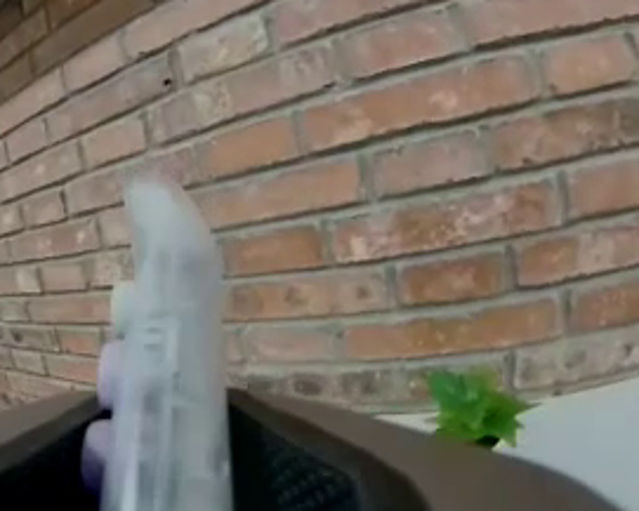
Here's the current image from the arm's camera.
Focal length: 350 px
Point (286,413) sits 3.6 in from the camera.
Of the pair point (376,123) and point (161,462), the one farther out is point (376,123).
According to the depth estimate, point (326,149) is 14.2 in from the camera.
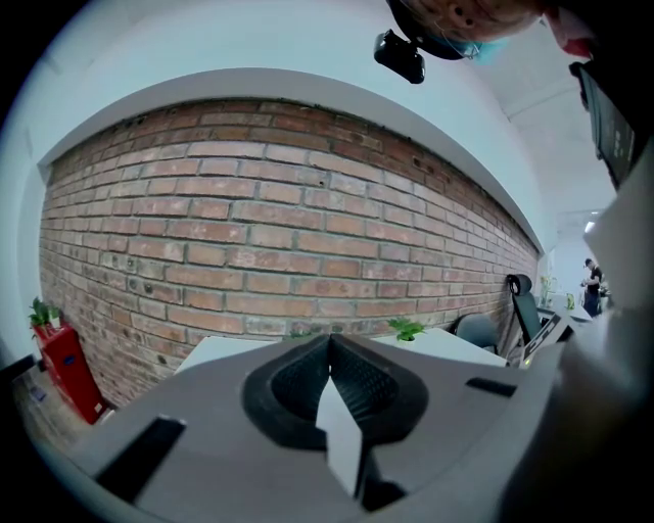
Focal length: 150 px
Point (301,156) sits 14.5 in from the camera.
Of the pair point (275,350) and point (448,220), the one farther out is point (448,220).
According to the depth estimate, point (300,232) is 15.0 in from the camera.
